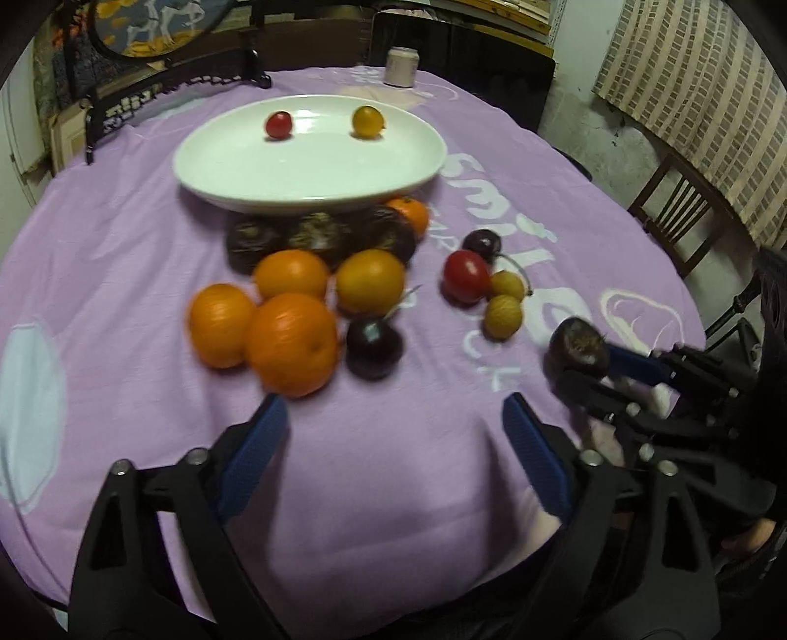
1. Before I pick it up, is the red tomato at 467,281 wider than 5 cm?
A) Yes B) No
B)
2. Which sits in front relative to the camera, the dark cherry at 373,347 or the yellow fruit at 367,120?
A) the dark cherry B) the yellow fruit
A)
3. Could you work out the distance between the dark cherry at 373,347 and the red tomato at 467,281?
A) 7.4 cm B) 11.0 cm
A)
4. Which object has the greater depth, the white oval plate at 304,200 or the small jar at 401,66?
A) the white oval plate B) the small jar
B)
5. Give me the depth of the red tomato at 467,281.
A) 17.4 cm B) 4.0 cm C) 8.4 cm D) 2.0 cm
A)
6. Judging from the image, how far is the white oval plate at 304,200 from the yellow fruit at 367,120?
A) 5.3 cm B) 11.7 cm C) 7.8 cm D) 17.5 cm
D)
